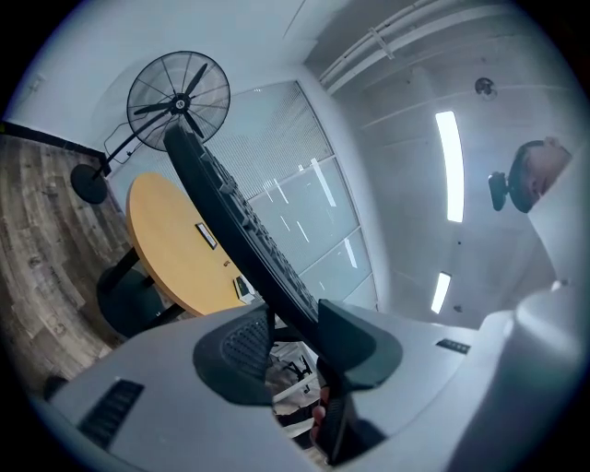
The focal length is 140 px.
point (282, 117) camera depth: 120.3 cm.
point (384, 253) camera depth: 244.3 cm.
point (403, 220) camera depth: 200.1 cm.
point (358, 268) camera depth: 218.9 cm.
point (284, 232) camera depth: 151.3 cm.
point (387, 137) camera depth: 153.0 cm.
